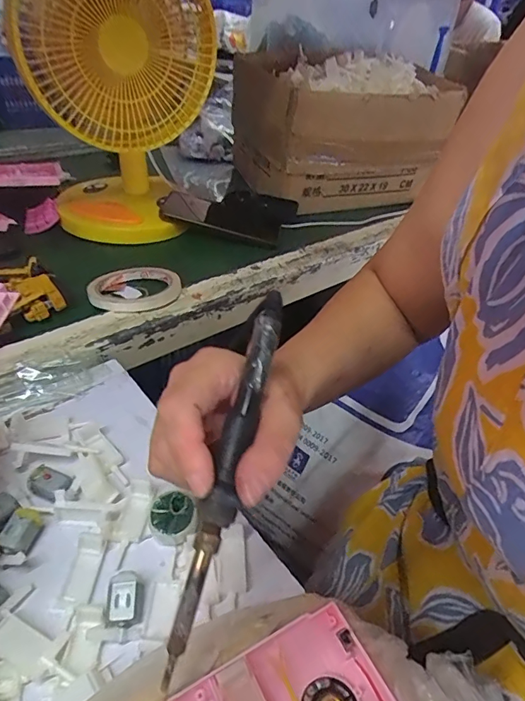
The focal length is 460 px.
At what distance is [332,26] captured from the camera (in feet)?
4.318

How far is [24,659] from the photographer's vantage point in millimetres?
245

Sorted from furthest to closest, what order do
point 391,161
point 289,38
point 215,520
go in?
point 289,38
point 391,161
point 215,520

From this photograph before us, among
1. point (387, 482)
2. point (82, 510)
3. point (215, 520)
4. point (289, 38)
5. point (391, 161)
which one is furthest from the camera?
point (289, 38)

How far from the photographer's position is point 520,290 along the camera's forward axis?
0.221 meters

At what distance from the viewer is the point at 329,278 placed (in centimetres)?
62.7

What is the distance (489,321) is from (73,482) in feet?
0.949

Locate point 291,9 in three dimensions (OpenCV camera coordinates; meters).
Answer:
(0.075, -0.888, 1.198)

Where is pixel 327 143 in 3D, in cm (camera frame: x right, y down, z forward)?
(9.3, -29.8, 66.3)

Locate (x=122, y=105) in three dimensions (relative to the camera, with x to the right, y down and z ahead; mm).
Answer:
(-164, -285, 536)

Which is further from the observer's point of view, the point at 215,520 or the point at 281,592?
the point at 281,592

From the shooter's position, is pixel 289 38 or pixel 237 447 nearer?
pixel 237 447

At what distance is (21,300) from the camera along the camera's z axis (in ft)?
1.493

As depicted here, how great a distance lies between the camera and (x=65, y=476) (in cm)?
32.9

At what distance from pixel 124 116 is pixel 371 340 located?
1.311ft

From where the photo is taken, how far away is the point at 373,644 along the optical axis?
0.240 metres

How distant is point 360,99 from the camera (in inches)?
25.21

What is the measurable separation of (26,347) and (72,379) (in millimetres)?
61

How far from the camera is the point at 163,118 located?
56.9 centimetres

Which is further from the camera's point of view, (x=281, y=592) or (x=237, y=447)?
(x=281, y=592)

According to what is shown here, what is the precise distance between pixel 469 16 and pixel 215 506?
83.64 inches

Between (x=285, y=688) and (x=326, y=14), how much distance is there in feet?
5.103

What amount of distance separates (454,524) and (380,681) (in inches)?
5.60
